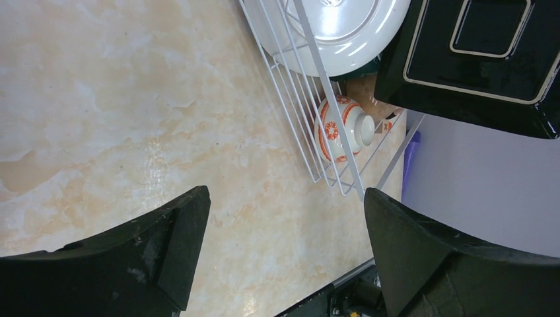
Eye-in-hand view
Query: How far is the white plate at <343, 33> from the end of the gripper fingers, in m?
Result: 0.256
